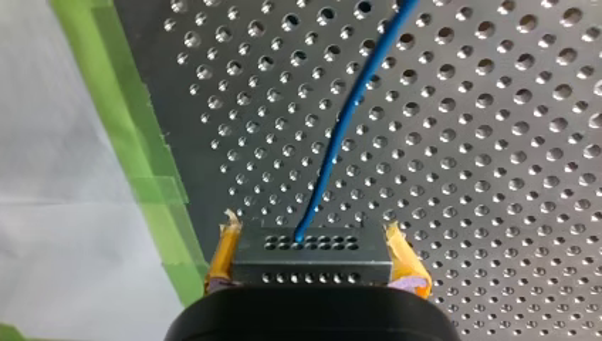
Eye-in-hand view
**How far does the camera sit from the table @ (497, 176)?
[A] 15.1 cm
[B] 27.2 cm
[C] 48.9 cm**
[B]

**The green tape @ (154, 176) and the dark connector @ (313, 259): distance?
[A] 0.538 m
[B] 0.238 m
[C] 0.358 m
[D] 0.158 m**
[B]

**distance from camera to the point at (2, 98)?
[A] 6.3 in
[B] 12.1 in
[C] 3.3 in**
[B]

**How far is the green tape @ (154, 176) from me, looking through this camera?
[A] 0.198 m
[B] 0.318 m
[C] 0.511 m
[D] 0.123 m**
[B]

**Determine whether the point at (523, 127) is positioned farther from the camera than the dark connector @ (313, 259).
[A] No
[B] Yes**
[B]

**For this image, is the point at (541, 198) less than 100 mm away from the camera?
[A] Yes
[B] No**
[B]

